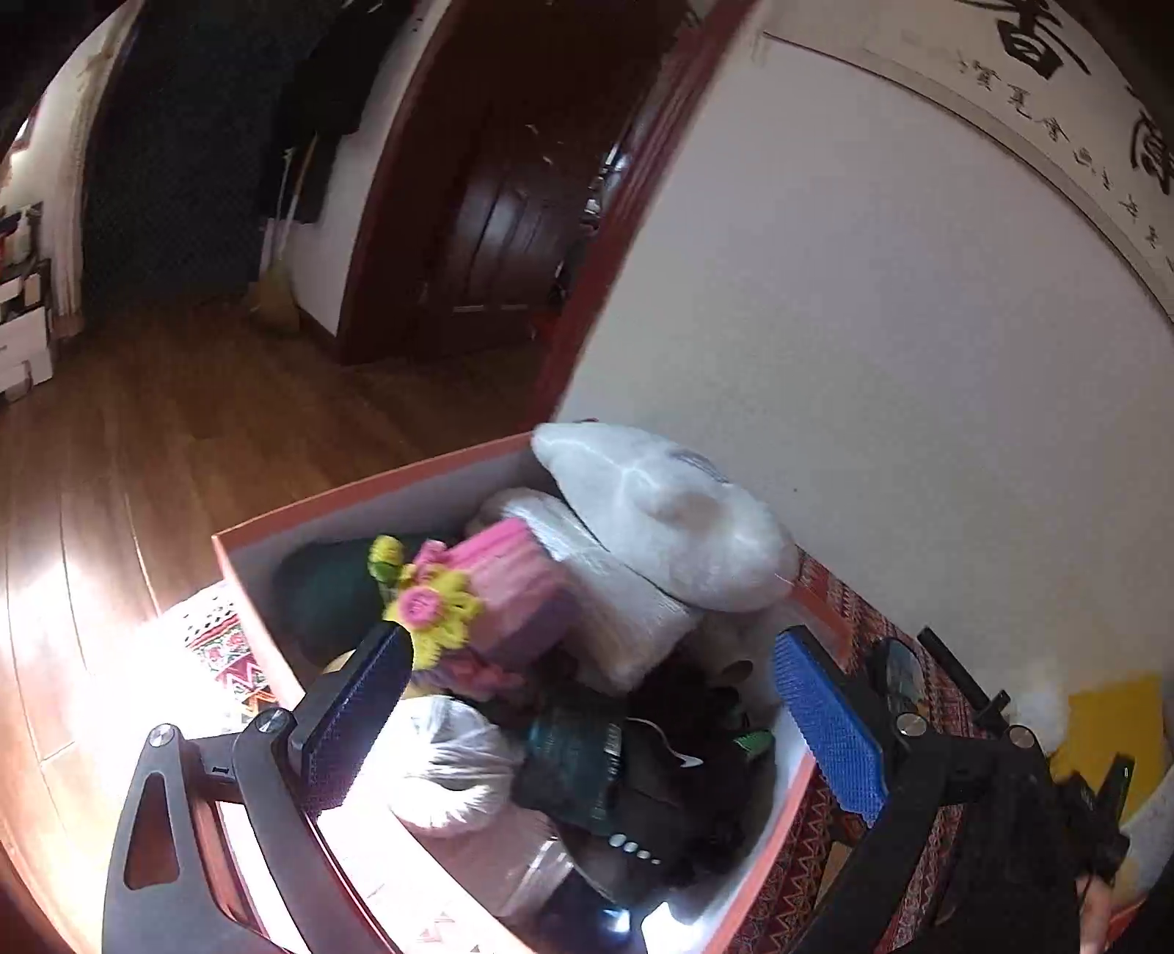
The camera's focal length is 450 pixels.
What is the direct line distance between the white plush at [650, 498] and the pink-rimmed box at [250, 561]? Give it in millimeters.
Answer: 215mm
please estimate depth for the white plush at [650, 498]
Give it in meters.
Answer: 0.240m
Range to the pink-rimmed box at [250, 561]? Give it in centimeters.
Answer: 18.3cm
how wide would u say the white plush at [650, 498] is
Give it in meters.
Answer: 0.077m
